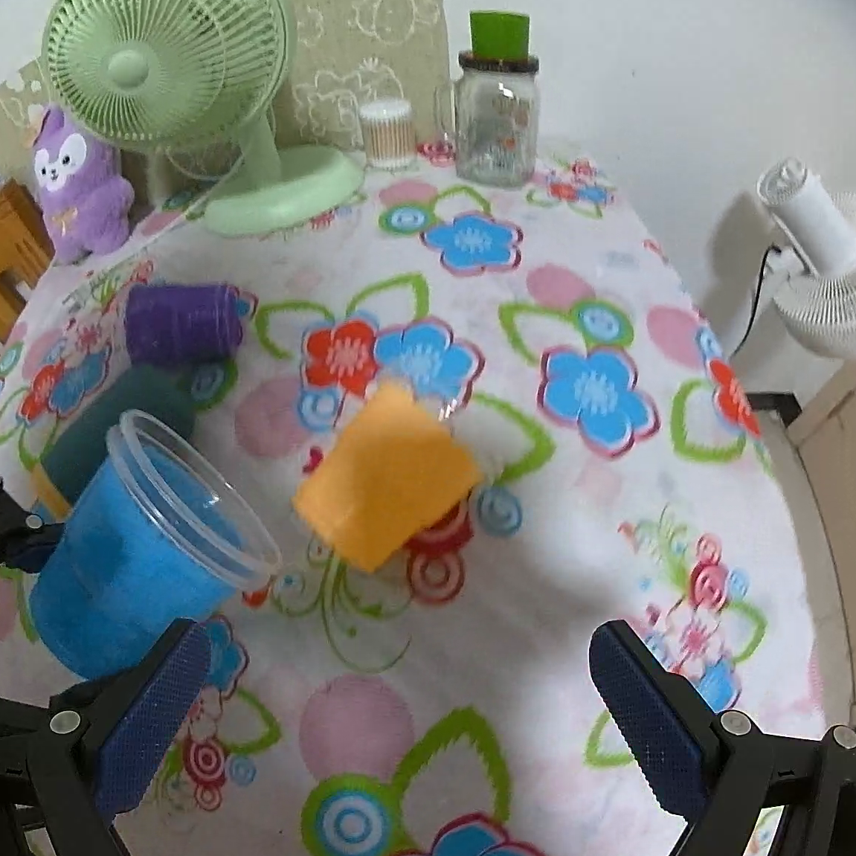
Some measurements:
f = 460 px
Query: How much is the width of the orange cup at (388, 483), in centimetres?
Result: 7.3 centimetres.
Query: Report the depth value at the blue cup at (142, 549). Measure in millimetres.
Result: 116 millimetres.
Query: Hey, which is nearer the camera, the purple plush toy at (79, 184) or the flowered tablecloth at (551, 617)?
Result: The flowered tablecloth.
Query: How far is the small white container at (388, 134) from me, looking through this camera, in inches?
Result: 14.3 inches.
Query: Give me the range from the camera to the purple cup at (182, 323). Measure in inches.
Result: 10.2 inches.
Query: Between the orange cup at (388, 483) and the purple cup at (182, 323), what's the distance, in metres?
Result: 0.184 metres.
